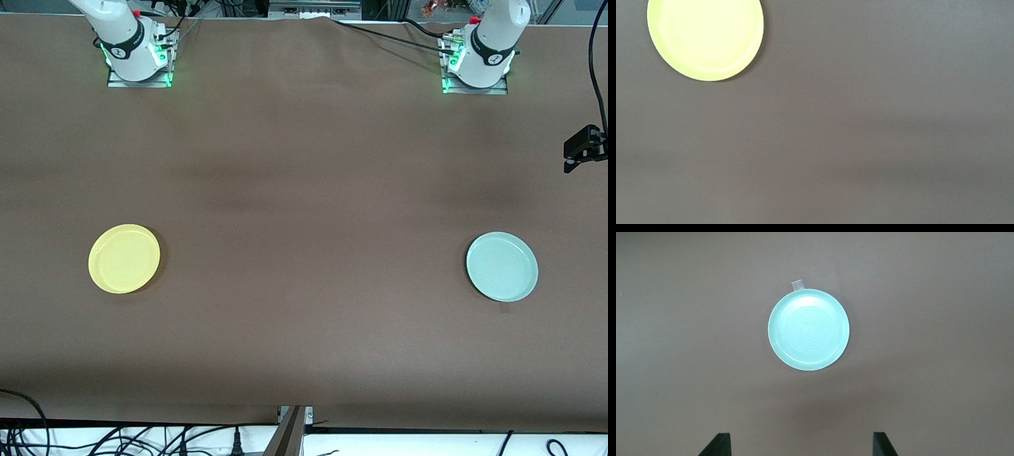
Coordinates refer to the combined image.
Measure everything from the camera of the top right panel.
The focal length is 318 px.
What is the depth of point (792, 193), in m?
0.624
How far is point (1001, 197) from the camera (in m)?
0.633
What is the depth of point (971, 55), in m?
0.543
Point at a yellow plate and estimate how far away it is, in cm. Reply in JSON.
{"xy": [705, 19], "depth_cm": 51.8}
